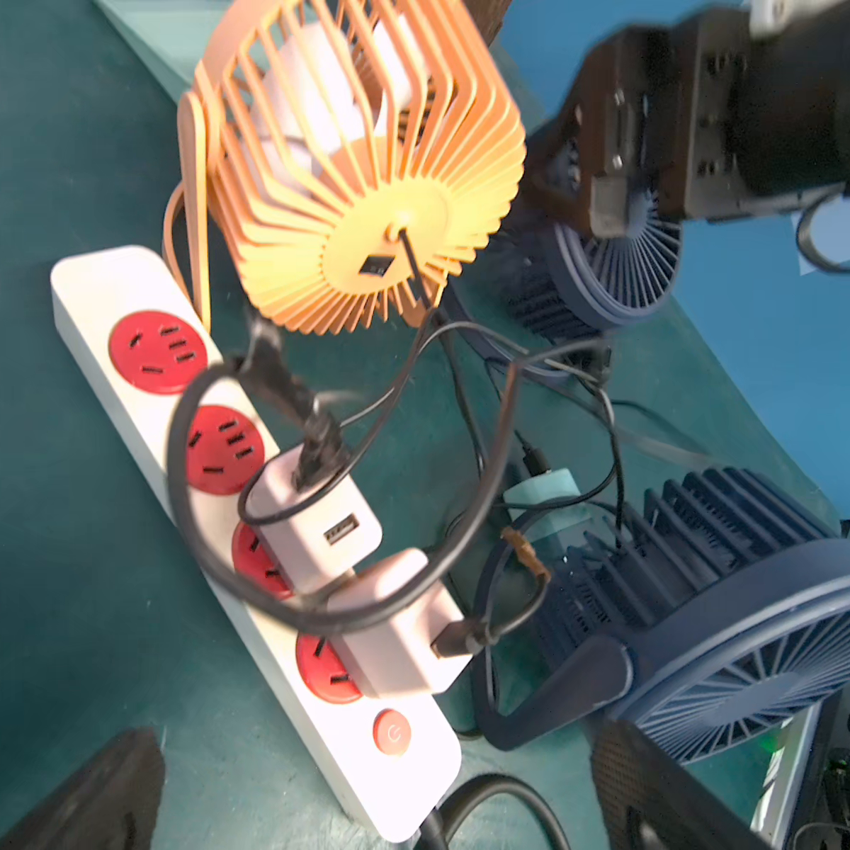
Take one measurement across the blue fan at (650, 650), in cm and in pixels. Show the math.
Actual size: about 14.7 cm
Edges: (504, 748), (831, 531)
Size in pixels = sqrt((831 - 504)^2 + (748 - 531)^2) = 392 px
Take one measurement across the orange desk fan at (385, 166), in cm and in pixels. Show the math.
Actual size: about 12.5 cm
Edges: (182, 166), (522, 166)
Size in pixels = 522 - 182 = 340 px
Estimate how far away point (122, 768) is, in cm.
7.8
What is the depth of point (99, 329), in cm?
17.6
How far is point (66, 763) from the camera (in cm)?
15.4
